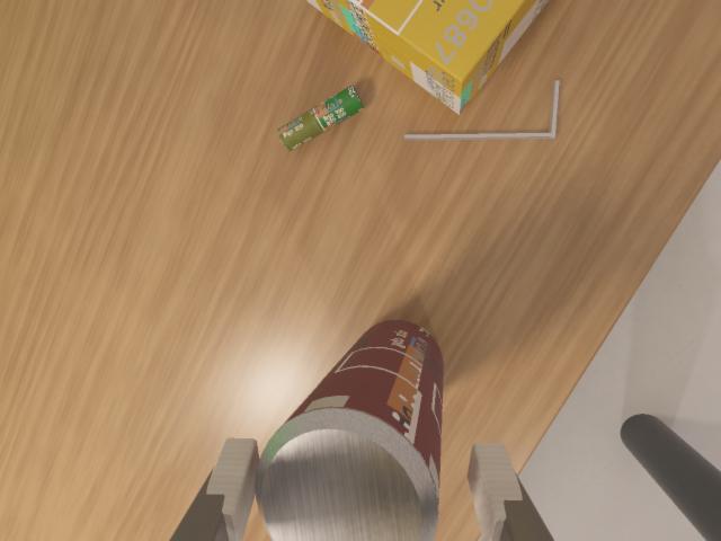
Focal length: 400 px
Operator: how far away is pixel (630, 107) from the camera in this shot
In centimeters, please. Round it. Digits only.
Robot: 20
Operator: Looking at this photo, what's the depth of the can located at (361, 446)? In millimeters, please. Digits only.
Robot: 106
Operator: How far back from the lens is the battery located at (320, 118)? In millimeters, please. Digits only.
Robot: 224
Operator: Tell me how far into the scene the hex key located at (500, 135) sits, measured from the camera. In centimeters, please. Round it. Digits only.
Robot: 21
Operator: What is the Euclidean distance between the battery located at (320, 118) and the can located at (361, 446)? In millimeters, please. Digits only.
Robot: 178
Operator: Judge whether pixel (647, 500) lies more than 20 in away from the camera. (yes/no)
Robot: yes
